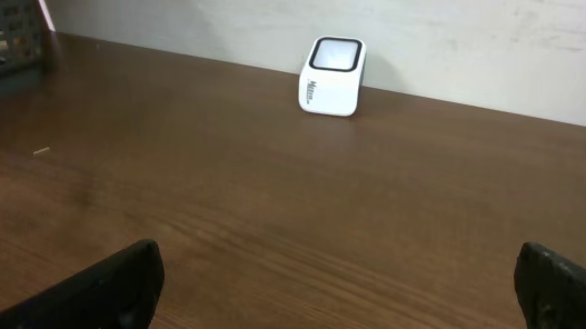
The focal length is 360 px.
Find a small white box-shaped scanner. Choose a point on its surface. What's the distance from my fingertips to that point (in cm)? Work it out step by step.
Where the fingertips would meet: pixel (336, 259), depth ≈ 9.5 cm
Small white box-shaped scanner: pixel (331, 73), depth ≈ 53.5 cm
Forward = object depth - fingertip depth = 53.5 - 9.5 = 44.0 cm
Right of the fingertips ≈ -0.7 cm
Down from the fingertips ≈ -11.4 cm
Total distance = √(forward² + right² + down²) = √(44.0² + (-0.7)² + (-11.4)²) = 45.5 cm
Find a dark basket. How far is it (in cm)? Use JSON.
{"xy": [12, 22], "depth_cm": 57.1}
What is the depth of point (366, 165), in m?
0.441
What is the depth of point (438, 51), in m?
0.591
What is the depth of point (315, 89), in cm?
54.0
